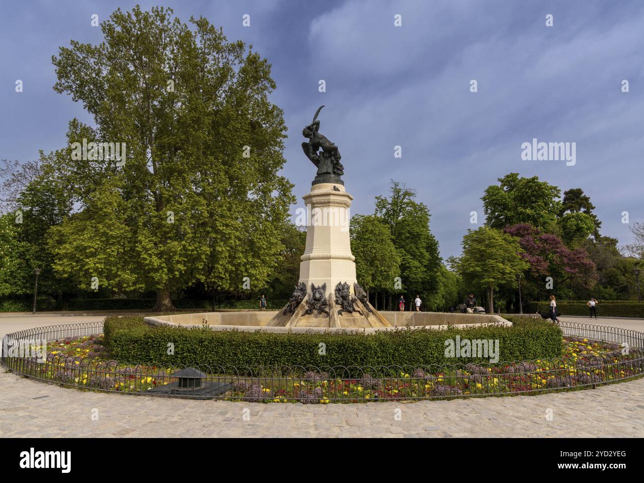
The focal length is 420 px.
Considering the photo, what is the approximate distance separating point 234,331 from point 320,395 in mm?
3449

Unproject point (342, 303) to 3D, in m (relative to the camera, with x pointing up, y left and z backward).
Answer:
(-2.08, -0.67, -13.82)

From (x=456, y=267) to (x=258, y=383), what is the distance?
41.2 m

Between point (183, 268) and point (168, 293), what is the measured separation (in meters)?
5.46

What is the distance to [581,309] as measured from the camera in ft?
127

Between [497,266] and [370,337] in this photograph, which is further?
[497,266]

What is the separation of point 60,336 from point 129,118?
16.1 m

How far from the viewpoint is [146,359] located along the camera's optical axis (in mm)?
11329

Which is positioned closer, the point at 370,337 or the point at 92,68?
the point at 370,337

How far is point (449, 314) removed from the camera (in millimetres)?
17989

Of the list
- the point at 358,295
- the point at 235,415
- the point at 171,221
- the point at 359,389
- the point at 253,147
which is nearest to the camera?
the point at 235,415

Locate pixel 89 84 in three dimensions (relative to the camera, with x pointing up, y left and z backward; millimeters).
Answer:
(11958, 17704, -31645)

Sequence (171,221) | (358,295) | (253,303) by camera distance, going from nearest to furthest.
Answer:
(358,295) < (171,221) < (253,303)

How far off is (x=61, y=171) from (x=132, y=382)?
26758mm

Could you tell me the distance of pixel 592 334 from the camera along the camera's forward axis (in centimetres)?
2019

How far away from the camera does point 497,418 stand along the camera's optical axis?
7013 mm

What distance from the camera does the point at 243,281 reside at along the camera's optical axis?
3098cm

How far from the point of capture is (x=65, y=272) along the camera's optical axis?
28.2 metres

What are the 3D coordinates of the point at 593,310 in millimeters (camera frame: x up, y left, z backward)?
(-5759, -22471, -34394)

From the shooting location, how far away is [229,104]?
3184cm

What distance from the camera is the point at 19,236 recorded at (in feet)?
127

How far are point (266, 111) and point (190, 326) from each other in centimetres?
2482

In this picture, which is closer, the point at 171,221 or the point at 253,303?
the point at 171,221
